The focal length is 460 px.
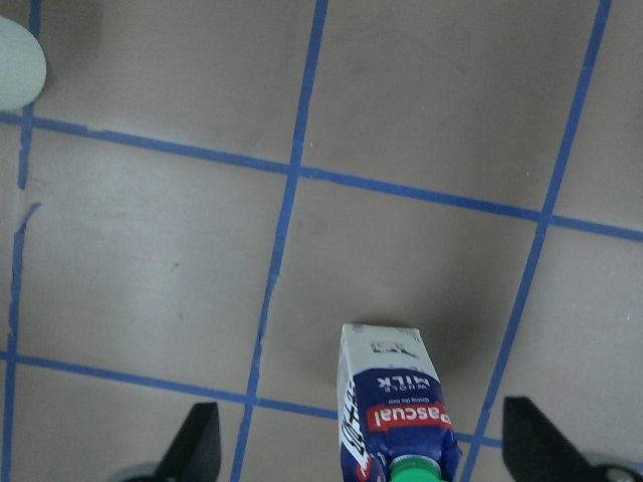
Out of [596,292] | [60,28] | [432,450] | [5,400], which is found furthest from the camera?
[5,400]

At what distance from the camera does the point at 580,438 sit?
0.479 metres

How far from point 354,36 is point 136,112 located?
20.4 centimetres

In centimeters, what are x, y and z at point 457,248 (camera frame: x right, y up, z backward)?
(12.3, -1.0, -43.9)

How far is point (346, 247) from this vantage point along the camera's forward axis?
440mm

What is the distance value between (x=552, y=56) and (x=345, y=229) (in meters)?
0.235

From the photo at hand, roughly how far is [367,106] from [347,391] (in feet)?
0.795

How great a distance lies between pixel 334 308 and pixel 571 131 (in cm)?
27.1

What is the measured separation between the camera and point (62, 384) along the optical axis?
1.550ft

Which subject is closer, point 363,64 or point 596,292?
point 363,64

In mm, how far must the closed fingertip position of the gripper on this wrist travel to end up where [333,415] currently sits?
340

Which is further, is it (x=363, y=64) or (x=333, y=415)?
(x=333, y=415)

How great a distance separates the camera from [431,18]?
0.396 meters

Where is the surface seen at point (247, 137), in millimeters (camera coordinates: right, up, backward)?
(-72, 91, -419)

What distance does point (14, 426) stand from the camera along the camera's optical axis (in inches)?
19.01

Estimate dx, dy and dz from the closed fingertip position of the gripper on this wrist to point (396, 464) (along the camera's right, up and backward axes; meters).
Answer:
(0.031, -0.077, -0.121)

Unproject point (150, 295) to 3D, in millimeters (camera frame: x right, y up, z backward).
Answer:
(-172, -56, -452)

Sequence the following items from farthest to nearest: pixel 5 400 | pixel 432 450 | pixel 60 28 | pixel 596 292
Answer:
pixel 5 400, pixel 596 292, pixel 60 28, pixel 432 450

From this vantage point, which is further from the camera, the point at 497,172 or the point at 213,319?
the point at 213,319

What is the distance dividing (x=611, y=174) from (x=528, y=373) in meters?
0.206

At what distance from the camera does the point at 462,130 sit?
416mm

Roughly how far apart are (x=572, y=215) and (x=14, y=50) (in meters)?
0.519

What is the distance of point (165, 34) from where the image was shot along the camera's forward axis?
40.2 centimetres

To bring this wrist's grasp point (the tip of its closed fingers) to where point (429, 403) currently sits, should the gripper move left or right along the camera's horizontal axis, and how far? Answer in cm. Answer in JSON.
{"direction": "right", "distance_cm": 5.7}

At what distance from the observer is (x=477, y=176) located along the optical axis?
424mm

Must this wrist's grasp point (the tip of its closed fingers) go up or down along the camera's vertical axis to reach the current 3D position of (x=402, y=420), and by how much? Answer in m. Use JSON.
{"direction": "down", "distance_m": 0.056}

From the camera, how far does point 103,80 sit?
1.345ft
